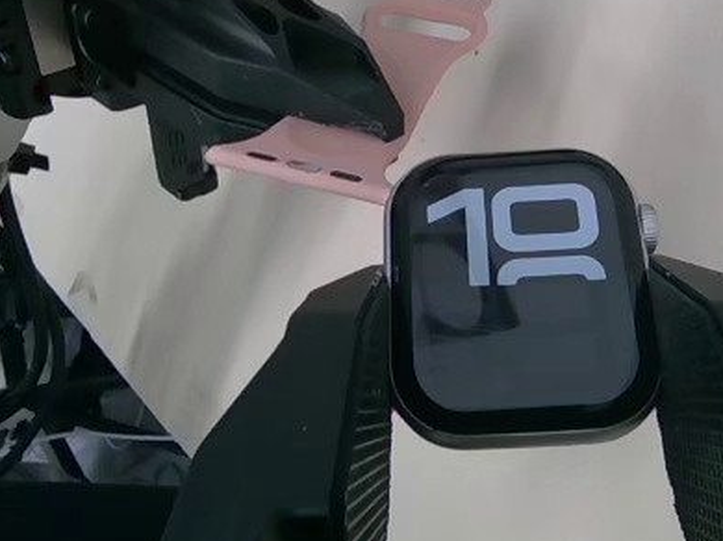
In this image, the depth of the spot at pixel (208, 213) is roughly thirty-three centimetres.
Measured from the camera, the spot at pixel (0, 21) is fourteen centimetres away.
Between the spot at pixel (386, 436) and the spot at pixel (707, 104), the lens is nearest to the spot at pixel (386, 436).
